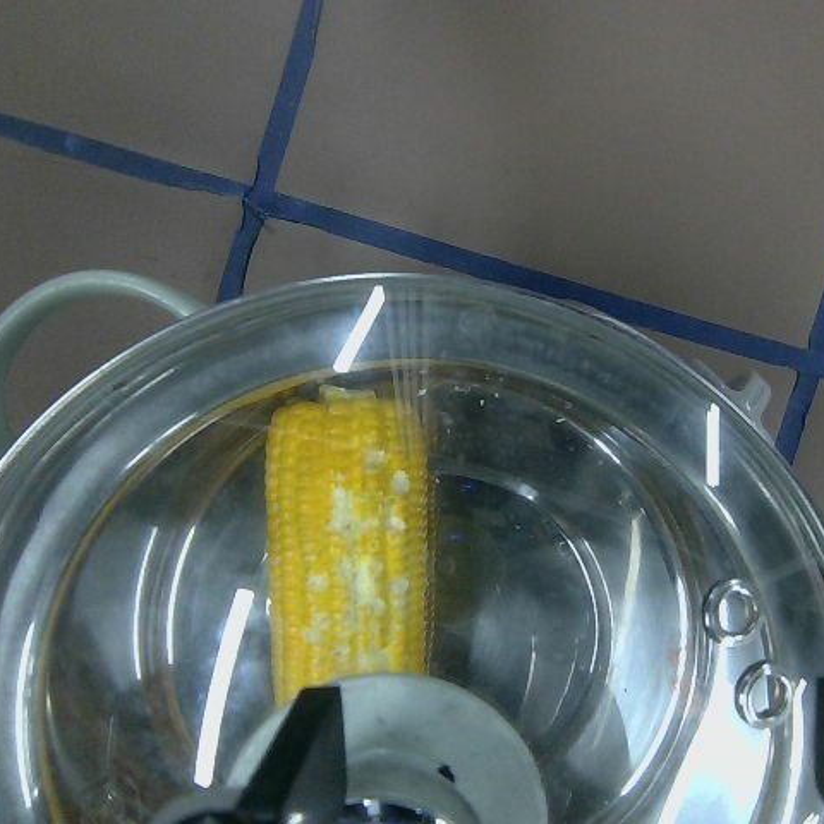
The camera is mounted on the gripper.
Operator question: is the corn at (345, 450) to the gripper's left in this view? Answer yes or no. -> Yes
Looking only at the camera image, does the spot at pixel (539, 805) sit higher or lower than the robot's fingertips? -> Lower
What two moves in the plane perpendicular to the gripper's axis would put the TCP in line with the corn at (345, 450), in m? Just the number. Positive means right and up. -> (-0.058, 0.040)
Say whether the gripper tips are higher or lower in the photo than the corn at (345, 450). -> Lower
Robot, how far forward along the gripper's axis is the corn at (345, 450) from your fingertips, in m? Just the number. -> 0.063
